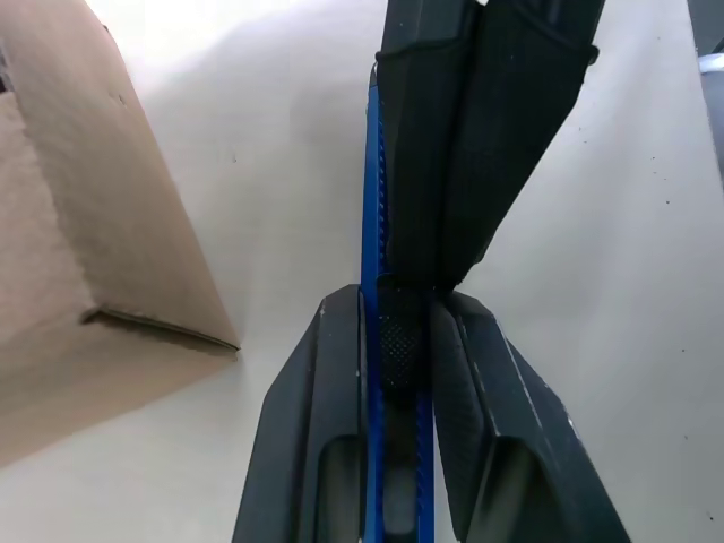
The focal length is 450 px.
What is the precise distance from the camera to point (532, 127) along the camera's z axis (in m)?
0.06

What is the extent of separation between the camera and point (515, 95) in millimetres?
62

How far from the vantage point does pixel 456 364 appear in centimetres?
6.8

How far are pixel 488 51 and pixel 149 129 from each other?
0.434ft

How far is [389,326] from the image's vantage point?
0.09m

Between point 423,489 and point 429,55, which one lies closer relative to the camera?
point 429,55

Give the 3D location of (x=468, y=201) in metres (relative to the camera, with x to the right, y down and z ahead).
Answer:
(0.017, -0.012, 0.071)

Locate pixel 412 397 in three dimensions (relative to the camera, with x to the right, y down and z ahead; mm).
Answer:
(10, 23, 85)

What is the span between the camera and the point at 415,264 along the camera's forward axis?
0.08m

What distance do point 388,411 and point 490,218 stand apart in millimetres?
40

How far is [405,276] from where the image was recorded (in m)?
0.09

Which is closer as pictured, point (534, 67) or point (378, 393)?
point (534, 67)

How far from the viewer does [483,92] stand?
63mm

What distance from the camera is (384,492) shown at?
0.08 meters

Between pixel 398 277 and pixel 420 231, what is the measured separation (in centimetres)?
1.3

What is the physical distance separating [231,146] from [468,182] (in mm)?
109

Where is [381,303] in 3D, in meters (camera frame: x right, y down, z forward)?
(0.004, 0.006, 0.087)

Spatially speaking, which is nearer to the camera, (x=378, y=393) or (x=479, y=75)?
(x=479, y=75)

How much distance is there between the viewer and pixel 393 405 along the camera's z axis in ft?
0.28

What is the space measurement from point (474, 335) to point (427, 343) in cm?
1.6
